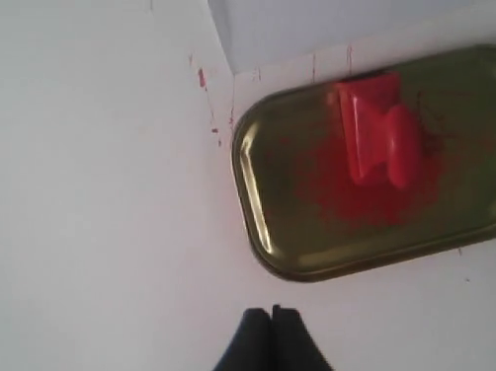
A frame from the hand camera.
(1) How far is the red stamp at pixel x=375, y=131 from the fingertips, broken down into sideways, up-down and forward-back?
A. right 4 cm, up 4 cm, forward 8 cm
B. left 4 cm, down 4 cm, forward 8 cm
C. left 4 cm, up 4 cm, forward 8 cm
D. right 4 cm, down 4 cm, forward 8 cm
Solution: A.
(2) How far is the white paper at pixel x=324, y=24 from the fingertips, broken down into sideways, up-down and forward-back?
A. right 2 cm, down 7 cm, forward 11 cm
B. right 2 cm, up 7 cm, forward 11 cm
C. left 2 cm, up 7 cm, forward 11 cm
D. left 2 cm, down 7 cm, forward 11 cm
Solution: B.
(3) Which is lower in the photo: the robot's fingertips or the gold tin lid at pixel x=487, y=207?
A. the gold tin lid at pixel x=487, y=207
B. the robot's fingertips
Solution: B.
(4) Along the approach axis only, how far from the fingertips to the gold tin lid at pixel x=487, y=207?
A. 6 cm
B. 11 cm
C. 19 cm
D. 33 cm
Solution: B.
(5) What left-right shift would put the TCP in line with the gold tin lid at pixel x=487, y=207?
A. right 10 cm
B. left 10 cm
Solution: A.
